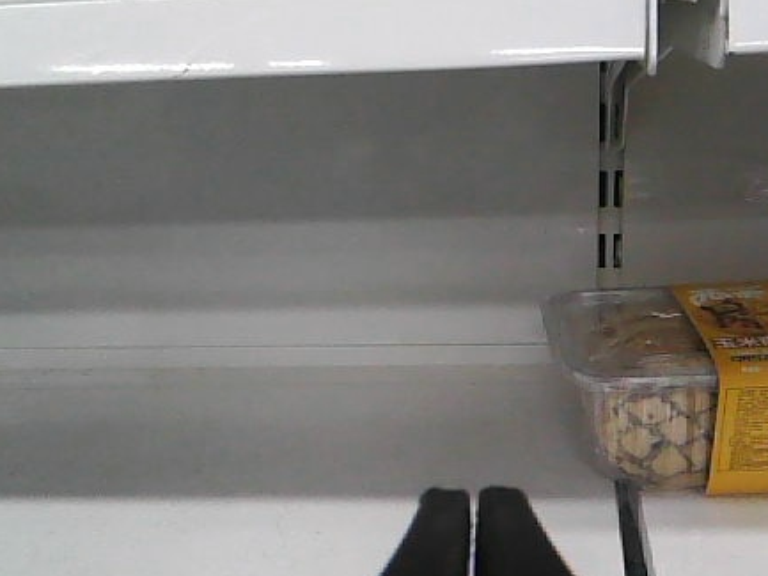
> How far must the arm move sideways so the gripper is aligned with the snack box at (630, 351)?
94 millimetres right
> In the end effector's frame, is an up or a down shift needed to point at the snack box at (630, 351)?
down
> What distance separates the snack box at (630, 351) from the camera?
518 millimetres
